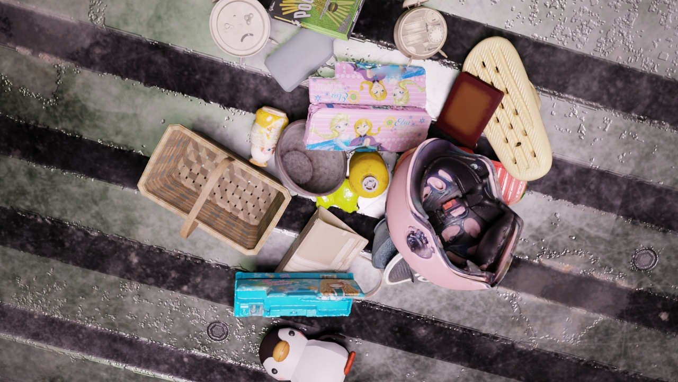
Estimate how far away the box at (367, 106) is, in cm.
85.5
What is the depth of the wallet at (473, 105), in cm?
87.4
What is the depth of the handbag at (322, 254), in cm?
96.7
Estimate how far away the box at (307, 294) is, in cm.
90.4
